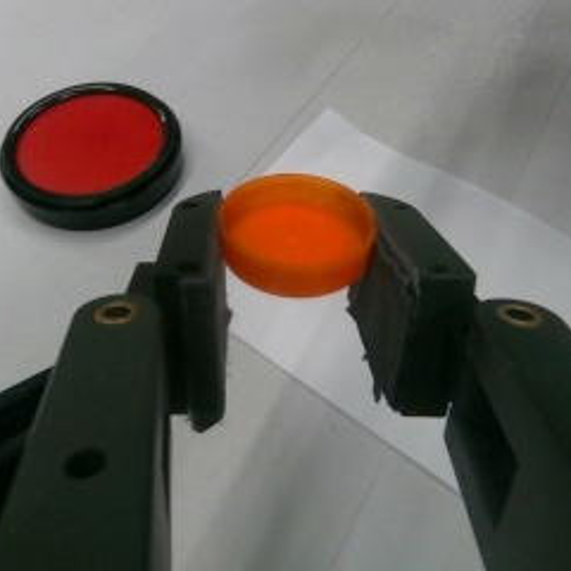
- Tell me: the paper seen at [536, 267] or the orange cap seen at [298, 229], which is nearer the camera?
= orange cap
- the orange cap seen at [298, 229], width
(Unit: mm) Just the number.
= 25
- Please compute the straight-line distance between the paper seen at [536, 267] and the orange cap seen at [298, 229]. (Unit: mm) Just the number.
= 131
